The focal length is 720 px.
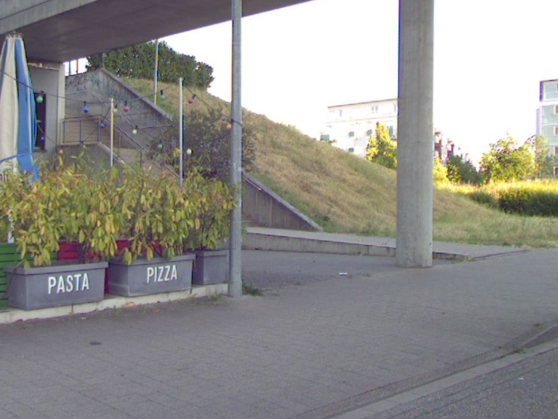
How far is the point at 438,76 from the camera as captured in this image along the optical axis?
43.0ft

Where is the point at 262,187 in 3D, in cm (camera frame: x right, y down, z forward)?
(-53, -64, 2155)

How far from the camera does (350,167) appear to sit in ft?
98.3

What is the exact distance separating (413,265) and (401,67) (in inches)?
129

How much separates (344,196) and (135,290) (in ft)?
55.7

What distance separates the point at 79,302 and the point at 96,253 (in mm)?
674

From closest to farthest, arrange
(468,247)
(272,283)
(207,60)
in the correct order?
(272,283), (468,247), (207,60)

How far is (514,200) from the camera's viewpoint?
3951 cm

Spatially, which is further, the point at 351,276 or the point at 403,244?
the point at 403,244

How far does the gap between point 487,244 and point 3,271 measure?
1189 cm

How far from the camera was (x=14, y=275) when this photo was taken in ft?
23.5

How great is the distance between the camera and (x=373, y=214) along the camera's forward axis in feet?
78.1

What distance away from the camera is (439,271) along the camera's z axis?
38.7 ft

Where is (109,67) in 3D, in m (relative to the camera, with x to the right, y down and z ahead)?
(-6.53, -5.27, 27.01)

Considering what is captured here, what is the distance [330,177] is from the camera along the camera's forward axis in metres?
25.7

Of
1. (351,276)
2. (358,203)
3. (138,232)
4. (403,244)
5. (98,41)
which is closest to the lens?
(138,232)

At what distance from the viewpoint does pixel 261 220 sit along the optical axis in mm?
21544

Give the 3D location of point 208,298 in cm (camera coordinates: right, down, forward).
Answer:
(-85, 102, 861)

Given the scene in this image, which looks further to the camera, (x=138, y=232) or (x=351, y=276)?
(x=351, y=276)

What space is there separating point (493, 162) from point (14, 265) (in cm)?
7179

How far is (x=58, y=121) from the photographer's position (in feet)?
75.6

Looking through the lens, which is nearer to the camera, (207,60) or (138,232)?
(138,232)

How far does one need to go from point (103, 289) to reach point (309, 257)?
706cm
